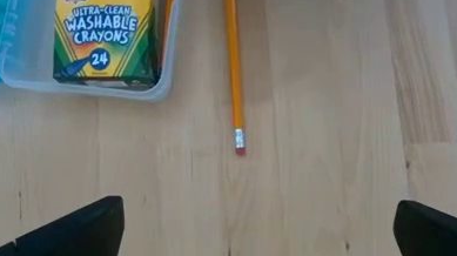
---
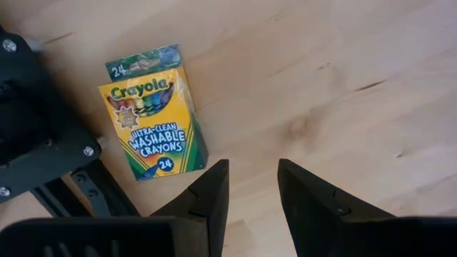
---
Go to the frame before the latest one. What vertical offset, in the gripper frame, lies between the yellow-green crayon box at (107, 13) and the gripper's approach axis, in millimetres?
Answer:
57 millimetres up.
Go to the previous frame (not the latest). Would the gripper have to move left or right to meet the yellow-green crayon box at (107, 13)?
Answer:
Left.
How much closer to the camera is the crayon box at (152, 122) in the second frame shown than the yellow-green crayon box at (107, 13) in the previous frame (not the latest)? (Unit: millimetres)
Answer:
73 millimetres.
